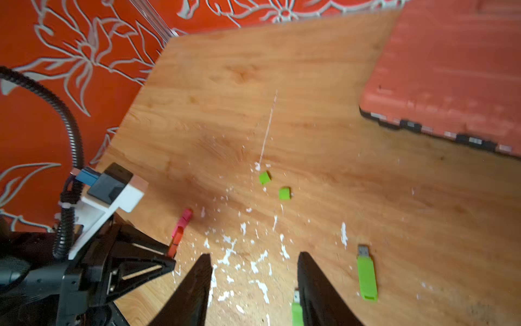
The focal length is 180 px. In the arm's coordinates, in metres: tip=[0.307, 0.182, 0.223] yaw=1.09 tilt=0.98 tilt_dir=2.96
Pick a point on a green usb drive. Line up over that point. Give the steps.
Green usb drive: at (366, 266)
Spot straight below the gripper: (313, 258)
Offset right in the picture ≈ 0.065 m
Offset up in the picture ≈ -0.008 m
Picture right, in the arm's axes = (cos(yaw), sin(yaw)) = (cos(1.09), sin(1.09)) = (0.462, 0.887)
Picture up, in the arm's axes = (-sin(yaw), cos(yaw)) = (-0.887, 0.462)
Move = offset right · picture right + offset up · picture up = 0.065 · (0.462, 0.887) + (-0.008) · (-0.887, 0.462) = (0.037, 0.054) m
New position = tip + move = (0.307, 0.182) + (0.037, 0.054) = (0.344, 0.236) m
Length of the move = √(0.037² + 0.054²) = 0.065 m
Already lined up (within 0.02 m)? 0.065 ≥ 0.02, so no
